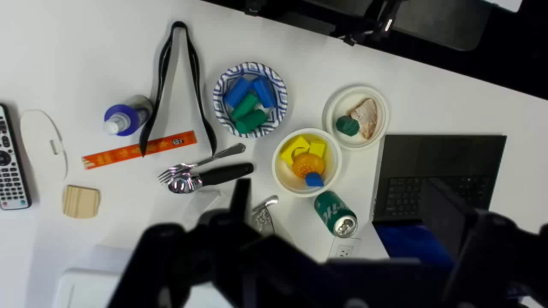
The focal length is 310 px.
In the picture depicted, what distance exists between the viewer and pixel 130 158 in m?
0.653

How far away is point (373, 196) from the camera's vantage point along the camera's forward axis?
31.15 inches

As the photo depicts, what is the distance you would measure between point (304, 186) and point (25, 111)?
0.567 metres

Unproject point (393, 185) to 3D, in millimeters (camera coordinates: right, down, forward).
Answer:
(292, 76, 786)

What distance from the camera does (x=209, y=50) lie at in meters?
0.622

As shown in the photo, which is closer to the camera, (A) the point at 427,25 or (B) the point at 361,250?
(B) the point at 361,250

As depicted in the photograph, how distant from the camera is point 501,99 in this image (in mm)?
783

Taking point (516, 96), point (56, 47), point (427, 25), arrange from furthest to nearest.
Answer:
point (427, 25), point (516, 96), point (56, 47)

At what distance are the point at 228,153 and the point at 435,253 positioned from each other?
529 millimetres

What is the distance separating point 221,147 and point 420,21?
1.148 m

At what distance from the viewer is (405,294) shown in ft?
0.274

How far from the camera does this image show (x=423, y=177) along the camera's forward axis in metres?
0.796

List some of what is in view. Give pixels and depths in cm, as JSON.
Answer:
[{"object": "can", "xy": [335, 214], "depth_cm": 66.7}, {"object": "bottle", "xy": [132, 114], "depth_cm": 49.8}]

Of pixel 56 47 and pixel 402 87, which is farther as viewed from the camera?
pixel 402 87

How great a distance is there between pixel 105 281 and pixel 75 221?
0.559ft

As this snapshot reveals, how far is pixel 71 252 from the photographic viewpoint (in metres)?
0.685

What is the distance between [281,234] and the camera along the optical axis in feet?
2.544

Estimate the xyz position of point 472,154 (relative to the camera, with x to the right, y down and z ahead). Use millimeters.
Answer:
(501, -3, 803)
